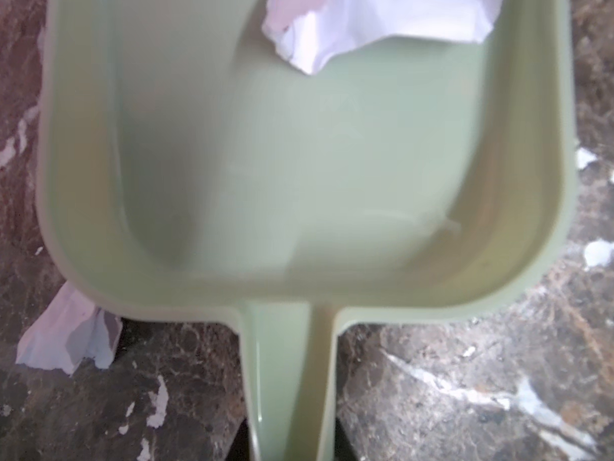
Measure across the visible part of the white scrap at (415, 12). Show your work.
Physical size: about 6.5 cm
Edges: (267, 12), (499, 12)
Apparent size = 499 - 267 = 232 px
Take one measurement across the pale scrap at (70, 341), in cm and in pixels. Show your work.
Physical size: about 3.3 cm
Edges: (37, 319), (108, 367)
Apparent size = sqrt((108 - 37)^2 + (367 - 319)^2) = 86 px
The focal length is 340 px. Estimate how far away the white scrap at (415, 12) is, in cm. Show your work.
Distance from the camera = focal length * physical size / apparent size = 340 * 6.5 / 232 = 9.5 cm
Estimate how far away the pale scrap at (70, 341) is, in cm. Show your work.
Distance from the camera = focal length * physical size / apparent size = 340 * 3.3 / 86 = 13.0 cm
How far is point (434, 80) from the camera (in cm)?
9.6
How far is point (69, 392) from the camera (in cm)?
14.2
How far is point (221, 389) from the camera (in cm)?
13.0
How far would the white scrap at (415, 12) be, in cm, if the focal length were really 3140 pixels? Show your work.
Distance from the camera = focal length * physical size / apparent size = 3140 * 6.5 / 232 = 88.0 cm
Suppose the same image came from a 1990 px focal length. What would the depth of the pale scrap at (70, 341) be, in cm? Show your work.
Distance from the camera = focal length * physical size / apparent size = 1990 * 3.3 / 86 = 76.4 cm
